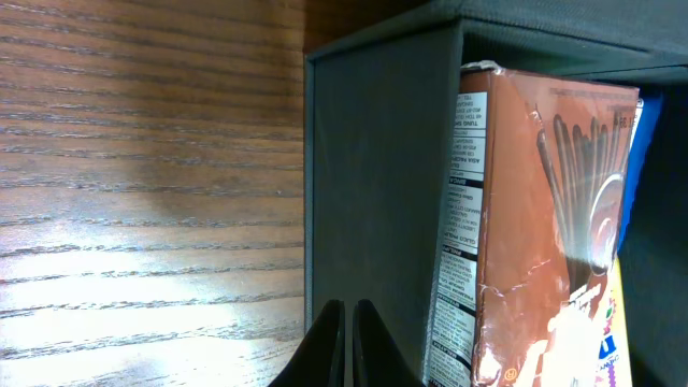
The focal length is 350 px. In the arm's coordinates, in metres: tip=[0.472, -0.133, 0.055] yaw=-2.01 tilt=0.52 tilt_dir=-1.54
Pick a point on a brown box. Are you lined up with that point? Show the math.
Brown box: pixel (541, 151)
Going straight down, the gripper lands at: (276, 241)
Error right in the picture ~ 0.041 m
Error up in the picture ~ 0.046 m
Picture right, in the arm's axes = (cos(yaw), sin(yaw)) = (cos(-2.01), sin(-2.01)) = (-0.425, -0.905)
Picture up, in the arm's axes = (-sin(yaw), cos(yaw)) = (0.905, -0.425)
Move = error right * picture right + error up * picture up = 0.041 * (-0.425, -0.905) + 0.046 * (0.905, -0.425) = (0.024, -0.057) m
Goal = tip + move = (0.472, -0.133) + (0.024, -0.057) = (0.496, -0.190) m
Distance to move = sqrt(0.024**2 + (-0.057)**2) = 0.062 m
Lined up (within 0.02 m)? 0.062 >= 0.02, so no
